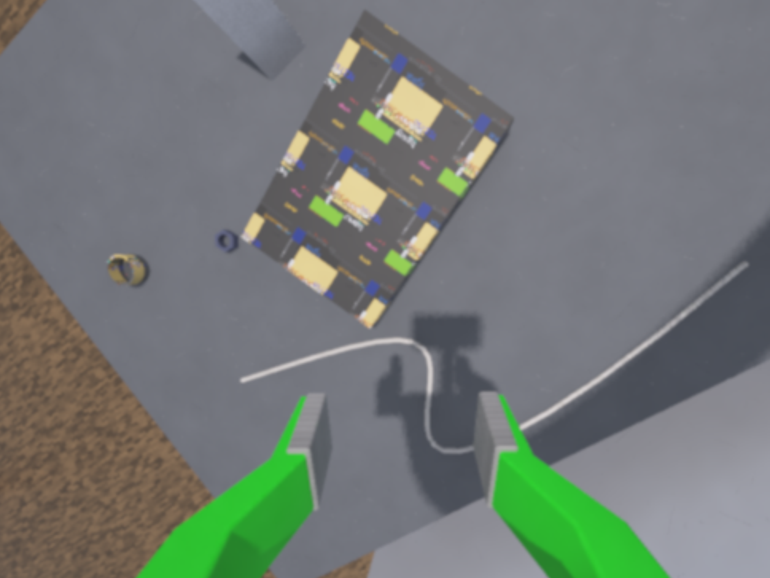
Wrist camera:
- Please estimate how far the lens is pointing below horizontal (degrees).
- 76°
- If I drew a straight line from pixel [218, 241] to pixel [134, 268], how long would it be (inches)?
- 4 in
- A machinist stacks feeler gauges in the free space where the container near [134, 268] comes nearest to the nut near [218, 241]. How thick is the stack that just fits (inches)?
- 4 in
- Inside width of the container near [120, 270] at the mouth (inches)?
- 1 in
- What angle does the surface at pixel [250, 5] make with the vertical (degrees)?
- 25°
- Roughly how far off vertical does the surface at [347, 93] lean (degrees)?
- 90°
